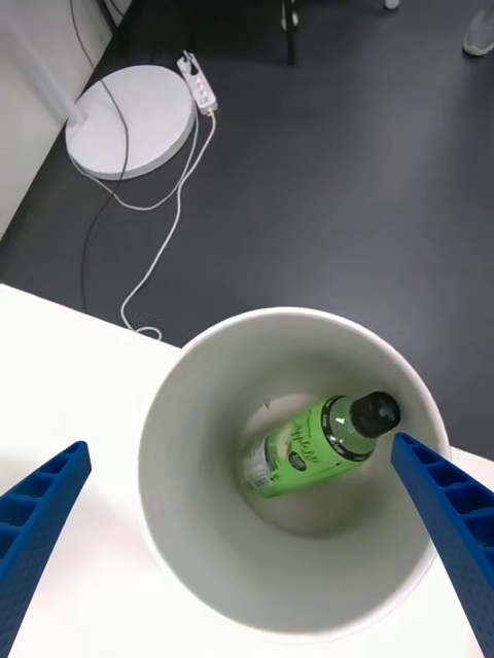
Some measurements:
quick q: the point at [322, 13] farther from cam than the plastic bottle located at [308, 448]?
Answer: Yes
